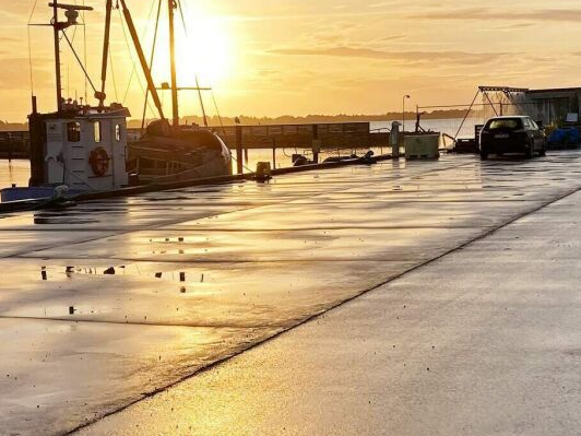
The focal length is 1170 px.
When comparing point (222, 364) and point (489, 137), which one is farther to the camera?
point (489, 137)

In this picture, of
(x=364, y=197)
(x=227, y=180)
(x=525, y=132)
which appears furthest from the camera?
(x=525, y=132)

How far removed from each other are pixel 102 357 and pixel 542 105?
6845cm

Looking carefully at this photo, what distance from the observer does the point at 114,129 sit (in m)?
38.5

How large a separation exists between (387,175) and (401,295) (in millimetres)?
28616

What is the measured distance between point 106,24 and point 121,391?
53.3 m

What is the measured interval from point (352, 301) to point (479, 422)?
5.33 metres

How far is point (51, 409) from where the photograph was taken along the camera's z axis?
25.4 feet

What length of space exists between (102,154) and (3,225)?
13.6 metres

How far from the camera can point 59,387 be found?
331 inches

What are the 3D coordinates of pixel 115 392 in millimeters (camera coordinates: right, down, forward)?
(-1231, 1226, 8177)

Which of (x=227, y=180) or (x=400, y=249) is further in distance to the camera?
(x=227, y=180)

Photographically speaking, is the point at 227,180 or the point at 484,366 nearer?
the point at 484,366

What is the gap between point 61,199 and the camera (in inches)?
1190

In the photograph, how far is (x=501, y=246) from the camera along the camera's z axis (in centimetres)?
1713

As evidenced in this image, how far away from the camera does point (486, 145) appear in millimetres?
51093

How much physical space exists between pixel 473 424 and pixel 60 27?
48.1m

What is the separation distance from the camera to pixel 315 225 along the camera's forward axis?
21814 mm

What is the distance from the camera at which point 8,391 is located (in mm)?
8282

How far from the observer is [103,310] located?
470 inches

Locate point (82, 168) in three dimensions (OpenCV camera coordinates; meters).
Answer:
(-6.57, -1.53, 37.40)

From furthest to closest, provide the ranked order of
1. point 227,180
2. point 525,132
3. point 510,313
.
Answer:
point 525,132, point 227,180, point 510,313

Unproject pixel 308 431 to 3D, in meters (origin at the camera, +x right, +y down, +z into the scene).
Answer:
(0.11, 1.29, 7.04)
